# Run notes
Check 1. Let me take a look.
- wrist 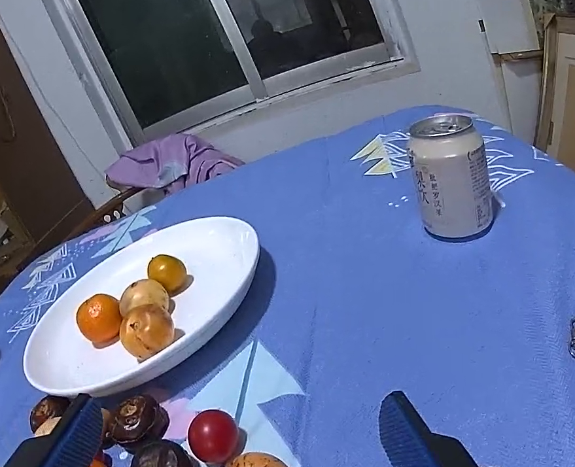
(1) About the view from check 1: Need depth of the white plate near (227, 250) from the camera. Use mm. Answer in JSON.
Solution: {"estimate_mm": 406}
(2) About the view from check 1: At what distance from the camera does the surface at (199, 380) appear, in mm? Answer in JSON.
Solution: {"estimate_mm": 269}
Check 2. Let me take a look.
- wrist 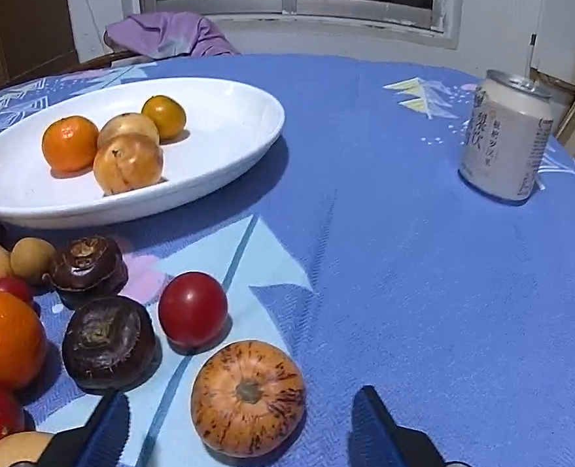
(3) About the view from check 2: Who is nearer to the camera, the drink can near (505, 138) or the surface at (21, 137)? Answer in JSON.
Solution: {"estimate": "drink can near (505, 138)"}
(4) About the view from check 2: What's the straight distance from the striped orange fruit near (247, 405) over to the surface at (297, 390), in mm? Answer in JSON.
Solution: {"estimate_mm": 17}
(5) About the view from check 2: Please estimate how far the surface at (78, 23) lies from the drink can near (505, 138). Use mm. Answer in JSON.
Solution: {"estimate_mm": 1548}
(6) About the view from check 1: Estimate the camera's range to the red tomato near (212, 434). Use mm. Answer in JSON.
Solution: {"estimate_mm": 194}
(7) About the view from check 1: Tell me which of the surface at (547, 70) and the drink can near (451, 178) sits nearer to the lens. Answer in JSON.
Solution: {"estimate": "drink can near (451, 178)"}
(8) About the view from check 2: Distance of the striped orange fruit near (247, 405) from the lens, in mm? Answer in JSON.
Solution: {"estimate_mm": 116}
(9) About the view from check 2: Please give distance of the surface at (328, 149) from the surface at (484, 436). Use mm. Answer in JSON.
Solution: {"estimate_mm": 247}
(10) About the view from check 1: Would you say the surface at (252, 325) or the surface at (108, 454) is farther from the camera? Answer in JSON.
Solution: {"estimate": "surface at (252, 325)"}
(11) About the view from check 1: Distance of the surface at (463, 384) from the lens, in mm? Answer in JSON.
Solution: {"estimate_mm": 195}
